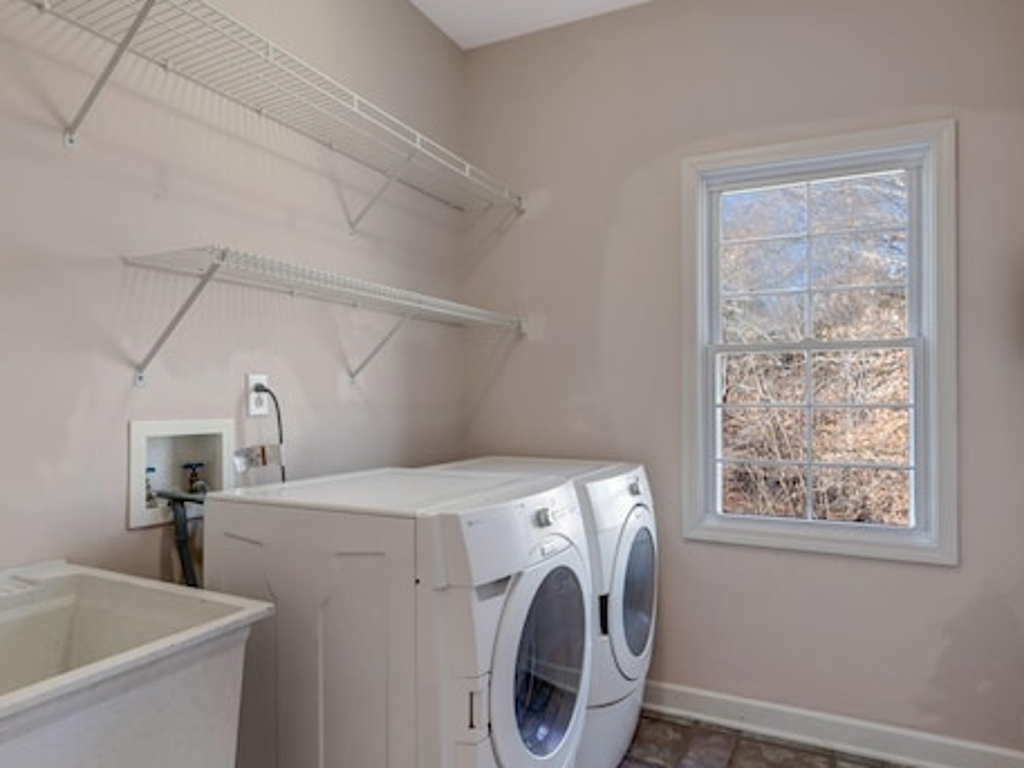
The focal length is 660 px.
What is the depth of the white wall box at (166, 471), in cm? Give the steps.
Edges: (165, 420), (165, 524)
Actual size ≈ 26.5 cm
Size in the image = 524 − 420 = 104 px
Depth = focal length × actual size ÷ size in the image = 660 × 26.5 ÷ 104 = 168.2 cm
